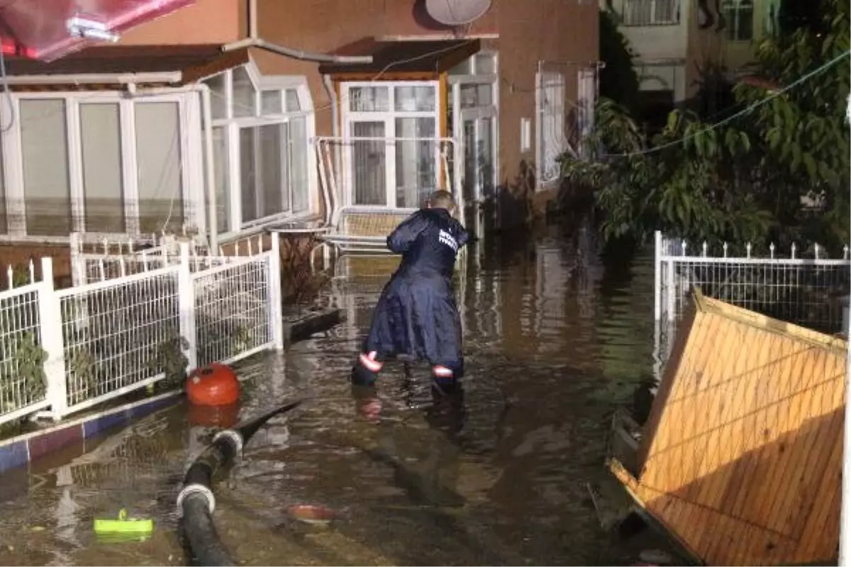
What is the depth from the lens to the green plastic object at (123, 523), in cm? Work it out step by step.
Edges: (93, 521), (153, 521)
Physical span parallel to the image plane ≈ 33.1 cm
Apparent span = 153 − 93 = 60 px
Focal length ≈ 1320 px
Distance = focal length × physical span ÷ apparent span = 1320 × 33.1 ÷ 60 = 728.2 cm
